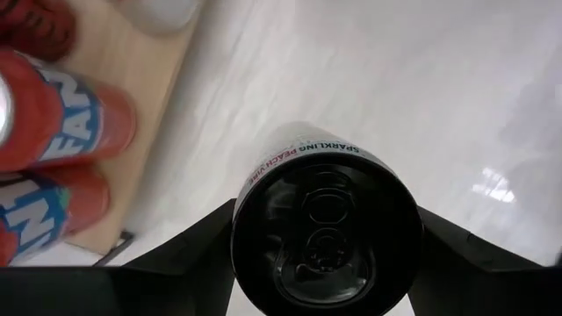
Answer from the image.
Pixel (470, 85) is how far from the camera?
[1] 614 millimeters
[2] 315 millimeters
[2] 315 millimeters
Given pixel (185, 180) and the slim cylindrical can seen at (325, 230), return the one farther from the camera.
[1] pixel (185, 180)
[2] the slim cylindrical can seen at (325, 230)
[1] pixel (185, 180)
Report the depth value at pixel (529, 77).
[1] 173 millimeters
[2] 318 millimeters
[2] 318 millimeters
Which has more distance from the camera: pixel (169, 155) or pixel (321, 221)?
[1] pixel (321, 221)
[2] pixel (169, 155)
[2] pixel (169, 155)
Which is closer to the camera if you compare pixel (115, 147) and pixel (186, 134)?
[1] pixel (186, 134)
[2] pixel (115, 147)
[2] pixel (115, 147)
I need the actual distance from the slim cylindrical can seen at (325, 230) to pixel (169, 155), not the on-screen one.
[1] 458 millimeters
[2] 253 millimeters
[2] 253 millimeters
